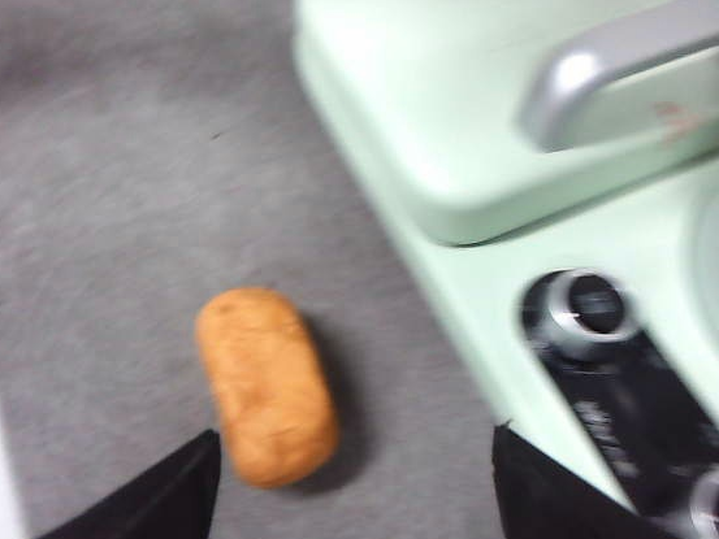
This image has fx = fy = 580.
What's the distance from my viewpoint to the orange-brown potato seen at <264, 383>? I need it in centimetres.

Close to 24.0 centimetres.

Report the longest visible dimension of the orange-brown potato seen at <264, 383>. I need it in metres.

That's around 0.088 metres.

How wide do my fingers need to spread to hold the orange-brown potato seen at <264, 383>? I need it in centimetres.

Somewhere near 4.6 centimetres.

